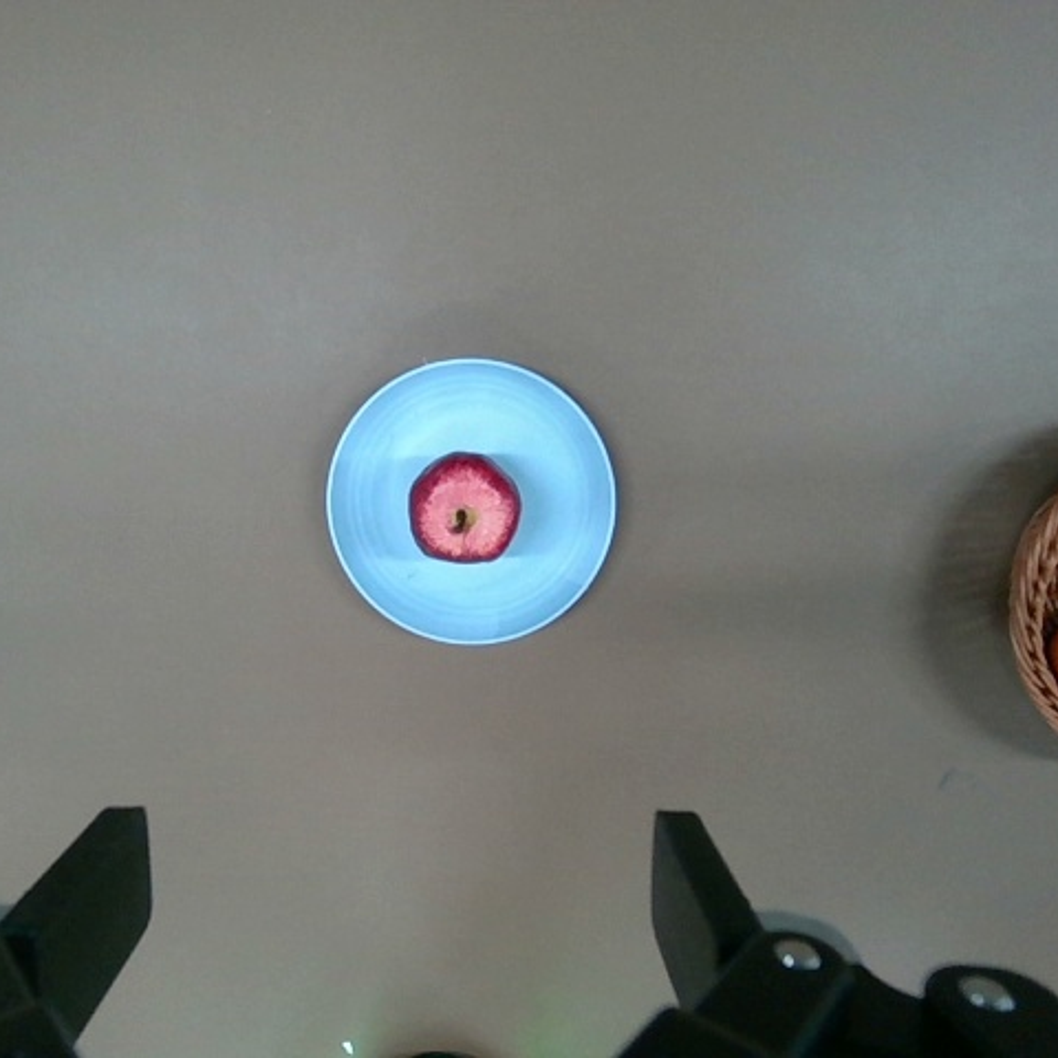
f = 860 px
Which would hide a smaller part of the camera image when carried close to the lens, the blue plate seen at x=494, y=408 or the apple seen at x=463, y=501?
the apple
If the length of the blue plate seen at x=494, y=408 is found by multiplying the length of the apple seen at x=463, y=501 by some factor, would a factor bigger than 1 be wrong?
no
